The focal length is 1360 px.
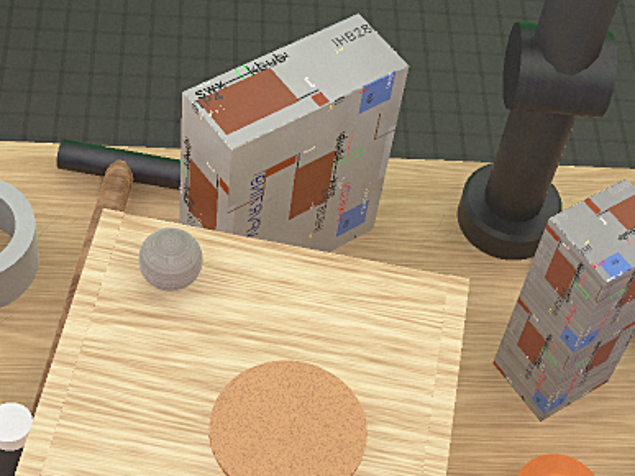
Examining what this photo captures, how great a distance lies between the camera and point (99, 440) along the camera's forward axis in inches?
31.24

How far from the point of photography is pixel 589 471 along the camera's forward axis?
1055 mm

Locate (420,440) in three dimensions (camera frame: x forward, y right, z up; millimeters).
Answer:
(813, 62, -122)

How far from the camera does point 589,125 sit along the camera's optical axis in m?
2.454

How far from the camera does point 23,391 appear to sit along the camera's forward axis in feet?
3.518

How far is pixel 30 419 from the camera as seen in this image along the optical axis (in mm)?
934

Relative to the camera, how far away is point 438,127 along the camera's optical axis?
7.923 ft

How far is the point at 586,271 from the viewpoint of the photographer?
953 millimetres

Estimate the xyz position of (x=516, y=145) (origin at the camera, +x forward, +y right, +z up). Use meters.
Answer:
(1.106, 0.163, 0.076)

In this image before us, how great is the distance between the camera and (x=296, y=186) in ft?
3.477

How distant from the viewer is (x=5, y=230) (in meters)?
1.157

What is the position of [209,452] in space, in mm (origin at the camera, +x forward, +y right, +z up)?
(796, -63, -125)
